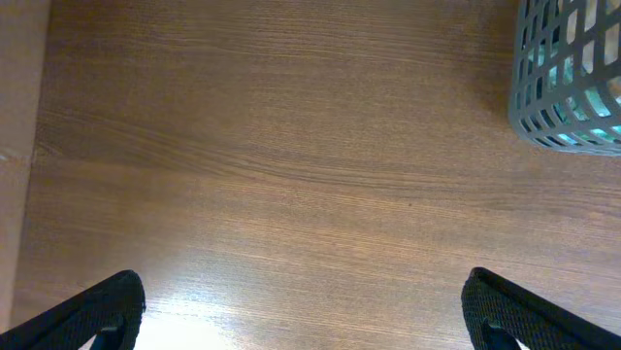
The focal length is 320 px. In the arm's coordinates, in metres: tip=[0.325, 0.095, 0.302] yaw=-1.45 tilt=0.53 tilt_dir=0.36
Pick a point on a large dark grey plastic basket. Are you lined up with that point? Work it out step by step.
Large dark grey plastic basket: at (566, 107)
Where the gripper would land: (343, 216)
Gap right in the image ≈ 0.180 m
Gap up in the image ≈ 0.099 m
Image right, in the arm's axes = (cos(yaw), sin(yaw)) = (cos(-1.45), sin(-1.45)) = (0.121, -0.993)
Image up, in the arm's axes = (-sin(yaw), cos(yaw)) = (0.993, 0.121)
Move = gap right × image right + gap up × image up = 0.180 × (0.121, -0.993) + 0.099 × (0.993, 0.121) = (0.120, -0.167) m
New position = tip + move = (0.325, 0.095) + (0.120, -0.167) = (0.445, -0.072) m
Length of the move = √(0.120² + (-0.167)²) = 0.206 m
Lined up (within 0.02 m)? 0.206 ≥ 0.02, so no
